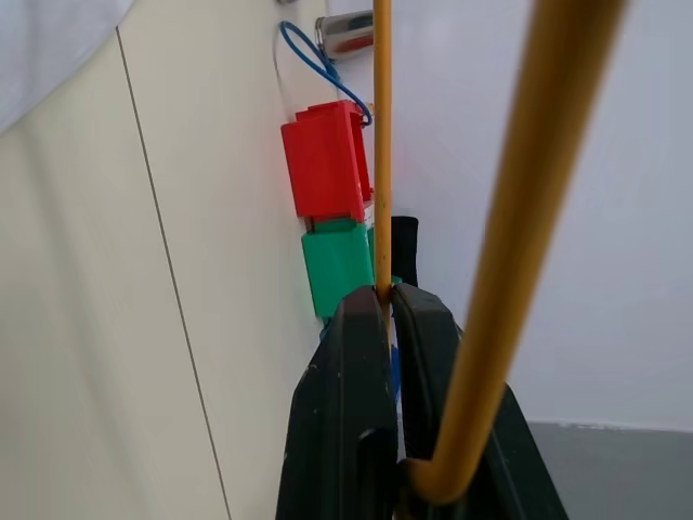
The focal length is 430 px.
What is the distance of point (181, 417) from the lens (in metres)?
0.295

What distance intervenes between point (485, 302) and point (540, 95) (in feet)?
0.080

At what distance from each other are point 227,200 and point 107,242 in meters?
0.131

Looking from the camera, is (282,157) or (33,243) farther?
(282,157)

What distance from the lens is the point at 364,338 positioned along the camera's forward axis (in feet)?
0.230

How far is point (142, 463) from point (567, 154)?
29.4 cm

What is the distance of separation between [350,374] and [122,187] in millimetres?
241

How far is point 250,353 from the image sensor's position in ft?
1.261

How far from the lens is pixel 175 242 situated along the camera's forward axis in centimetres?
29.8

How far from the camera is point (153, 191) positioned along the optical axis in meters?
0.280

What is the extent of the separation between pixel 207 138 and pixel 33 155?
14.9 centimetres

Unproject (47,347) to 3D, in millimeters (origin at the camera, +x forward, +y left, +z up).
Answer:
(207, 144, -43)

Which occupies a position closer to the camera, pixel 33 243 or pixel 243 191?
pixel 33 243

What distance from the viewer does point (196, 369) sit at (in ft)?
1.026

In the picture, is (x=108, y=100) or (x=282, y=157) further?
(x=282, y=157)

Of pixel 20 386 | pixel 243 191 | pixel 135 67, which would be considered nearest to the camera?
pixel 20 386

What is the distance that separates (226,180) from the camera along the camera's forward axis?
1.186ft

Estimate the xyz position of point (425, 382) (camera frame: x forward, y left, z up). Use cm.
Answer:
(6.4, -1.3, -1.9)

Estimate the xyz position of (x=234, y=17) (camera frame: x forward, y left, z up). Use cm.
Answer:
(38.5, 9.7, 22.0)

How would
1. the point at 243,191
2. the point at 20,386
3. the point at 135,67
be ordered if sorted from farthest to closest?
the point at 243,191 → the point at 135,67 → the point at 20,386

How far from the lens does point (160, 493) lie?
27.3 centimetres

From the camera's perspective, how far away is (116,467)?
0.242 meters

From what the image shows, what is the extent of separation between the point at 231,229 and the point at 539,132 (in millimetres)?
342
